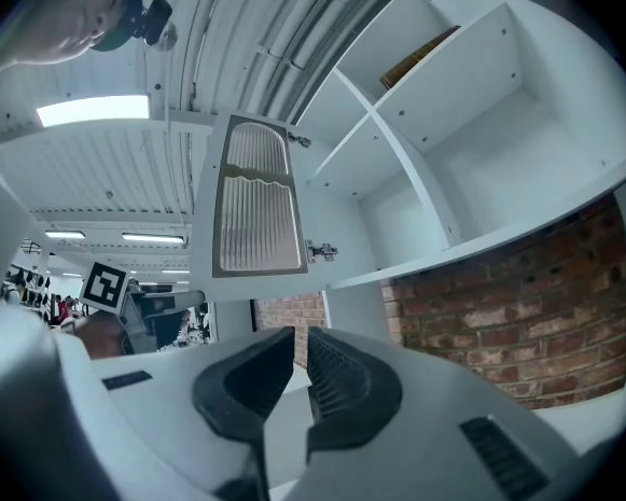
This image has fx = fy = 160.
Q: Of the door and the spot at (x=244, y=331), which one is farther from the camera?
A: The spot at (x=244, y=331).
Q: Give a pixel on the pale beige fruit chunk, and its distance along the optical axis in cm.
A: Not found.
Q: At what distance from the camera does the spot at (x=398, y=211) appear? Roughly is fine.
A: 48 centimetres.
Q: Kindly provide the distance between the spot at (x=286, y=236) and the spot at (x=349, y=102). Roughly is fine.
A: 57 centimetres.
